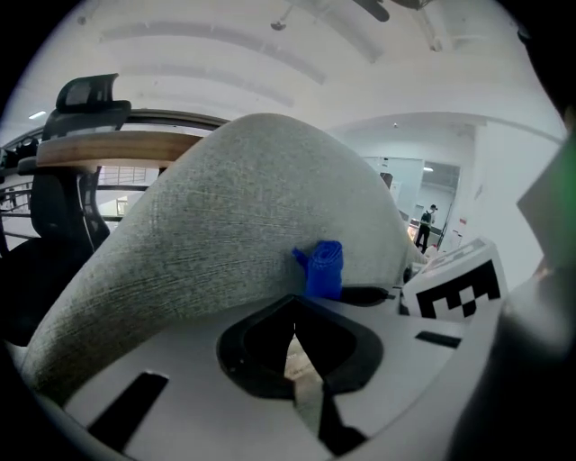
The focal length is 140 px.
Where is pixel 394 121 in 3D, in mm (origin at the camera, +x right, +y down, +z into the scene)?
(1548, -1607, 1385)

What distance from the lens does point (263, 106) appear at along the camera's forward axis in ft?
11.617

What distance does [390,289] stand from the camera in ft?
0.419

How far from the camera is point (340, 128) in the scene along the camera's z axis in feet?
7.276

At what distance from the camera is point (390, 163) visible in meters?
2.963

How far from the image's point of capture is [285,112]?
3.766 metres

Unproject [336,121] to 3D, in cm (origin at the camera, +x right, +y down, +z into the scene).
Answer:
(89.6, -211.0, 215.6)

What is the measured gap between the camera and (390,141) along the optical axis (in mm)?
2703

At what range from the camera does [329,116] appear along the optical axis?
229.0 cm

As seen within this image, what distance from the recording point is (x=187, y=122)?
47.3 cm

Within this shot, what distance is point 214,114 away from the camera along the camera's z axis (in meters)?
3.828

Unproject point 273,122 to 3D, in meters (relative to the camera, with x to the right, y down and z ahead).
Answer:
(-0.016, -0.102, 0.110)
